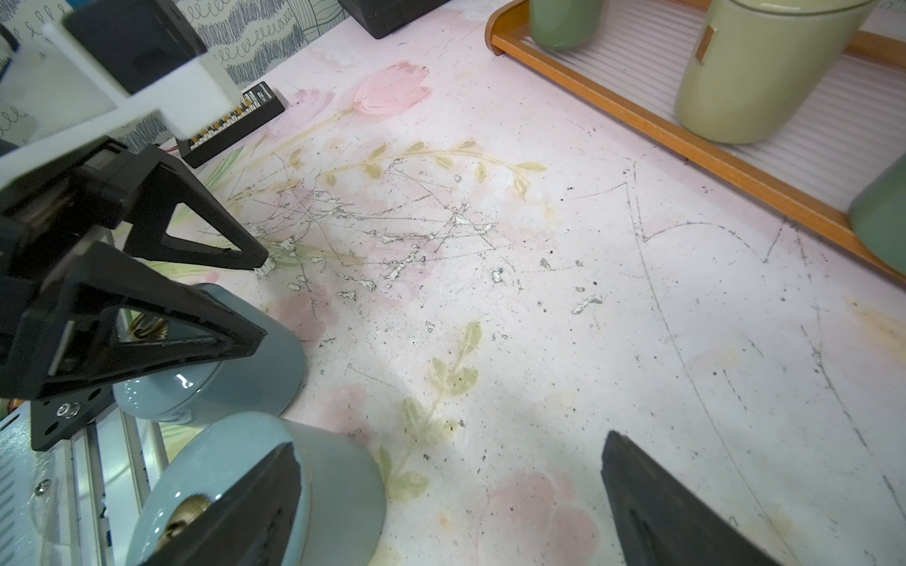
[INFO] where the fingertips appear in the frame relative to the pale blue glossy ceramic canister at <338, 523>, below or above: above
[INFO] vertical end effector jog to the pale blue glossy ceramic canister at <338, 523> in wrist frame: down 0.070 metres
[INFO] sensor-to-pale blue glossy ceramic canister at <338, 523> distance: 0.143 metres
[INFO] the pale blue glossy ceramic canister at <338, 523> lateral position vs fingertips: left 0.051 metres
